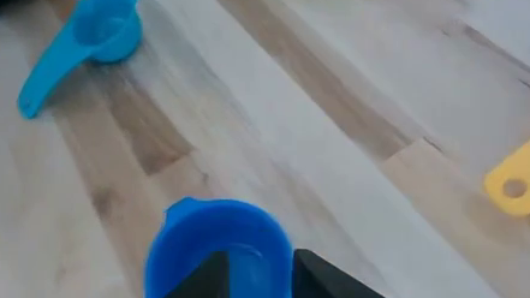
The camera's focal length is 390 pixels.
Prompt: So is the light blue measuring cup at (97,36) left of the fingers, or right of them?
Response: Left.

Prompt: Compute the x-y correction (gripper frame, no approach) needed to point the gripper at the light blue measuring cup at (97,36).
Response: Left: 12.0 centimeters, then up: 7.1 centimeters.

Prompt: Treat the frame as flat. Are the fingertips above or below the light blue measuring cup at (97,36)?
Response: Below.

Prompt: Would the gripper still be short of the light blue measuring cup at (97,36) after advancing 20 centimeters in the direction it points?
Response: Yep.

